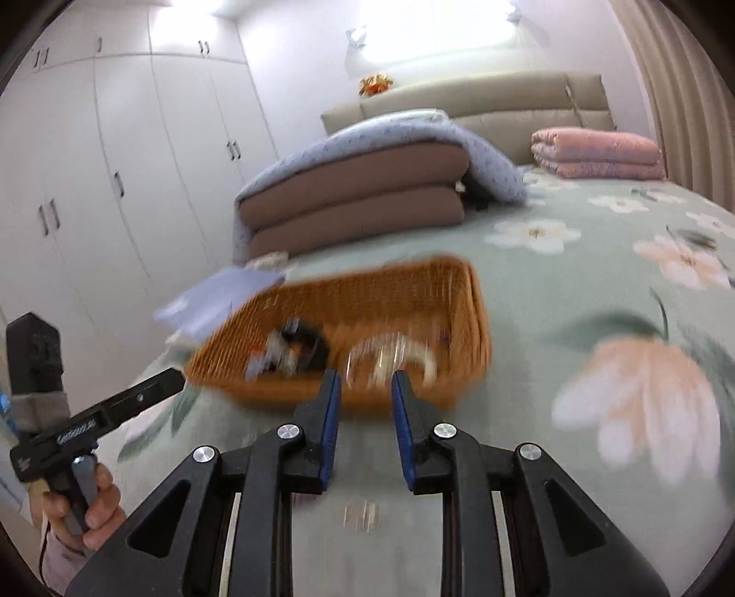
measured depth of the bed at pixel (573,285) ... 286 millimeters
the point at (351,538)/the wicker basket at pixel (404,294) farther from lens ... the wicker basket at pixel (404,294)
additional distance the point at (167,256) beyond the point at (299,330) ... 842 millimeters
the point at (236,319) vs the point at (483,433) nearer camera ... the point at (483,433)
depth at the point at (385,208) ... 646 millimeters
depth of the point at (156,465) ... 213 millimeters
